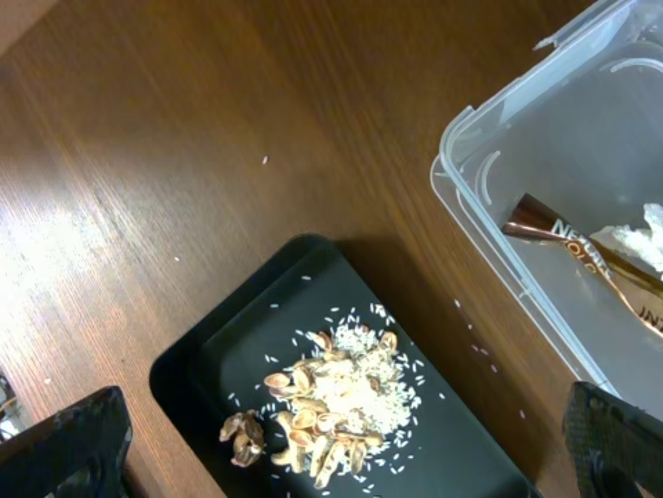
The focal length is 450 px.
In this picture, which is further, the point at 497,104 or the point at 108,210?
the point at 108,210

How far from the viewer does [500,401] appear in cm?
32.5

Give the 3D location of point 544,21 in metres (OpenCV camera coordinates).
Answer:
(0.151, -0.161, 0.308)

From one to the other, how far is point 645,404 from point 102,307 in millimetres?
433

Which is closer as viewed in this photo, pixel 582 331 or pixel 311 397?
pixel 582 331

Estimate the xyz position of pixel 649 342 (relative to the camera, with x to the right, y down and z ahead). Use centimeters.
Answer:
(22.0, 6.4, 29.8)

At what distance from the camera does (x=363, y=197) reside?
1.124 ft

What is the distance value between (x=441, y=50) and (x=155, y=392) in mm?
331

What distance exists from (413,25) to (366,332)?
0.760 feet

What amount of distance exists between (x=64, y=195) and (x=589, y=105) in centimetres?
42.8

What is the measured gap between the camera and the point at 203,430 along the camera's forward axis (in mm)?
357

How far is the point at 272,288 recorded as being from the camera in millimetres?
357

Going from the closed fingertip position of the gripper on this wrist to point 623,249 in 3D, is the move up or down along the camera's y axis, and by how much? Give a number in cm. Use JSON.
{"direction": "up", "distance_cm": 3.4}

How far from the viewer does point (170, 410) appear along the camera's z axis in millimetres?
344

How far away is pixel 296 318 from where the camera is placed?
0.353 meters

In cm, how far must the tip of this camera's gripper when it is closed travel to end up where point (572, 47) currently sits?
25.4

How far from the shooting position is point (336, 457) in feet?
1.129

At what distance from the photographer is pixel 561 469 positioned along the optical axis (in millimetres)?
317

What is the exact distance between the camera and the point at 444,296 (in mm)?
332

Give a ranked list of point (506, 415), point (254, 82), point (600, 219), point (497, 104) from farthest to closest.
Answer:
point (254, 82) → point (506, 415) → point (600, 219) → point (497, 104)

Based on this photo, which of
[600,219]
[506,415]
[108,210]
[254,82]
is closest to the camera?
[600,219]

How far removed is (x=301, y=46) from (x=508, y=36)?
15.4 centimetres

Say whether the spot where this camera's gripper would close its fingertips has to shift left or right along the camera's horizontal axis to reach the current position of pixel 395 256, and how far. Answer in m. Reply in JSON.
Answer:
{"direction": "right", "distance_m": 0.046}

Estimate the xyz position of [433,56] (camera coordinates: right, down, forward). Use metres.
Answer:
(0.075, -0.142, 0.327)

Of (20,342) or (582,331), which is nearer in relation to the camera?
(582,331)

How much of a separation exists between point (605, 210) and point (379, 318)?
17.6 centimetres

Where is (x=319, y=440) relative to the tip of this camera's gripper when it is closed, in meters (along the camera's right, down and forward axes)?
(-0.012, 0.113, 0.250)
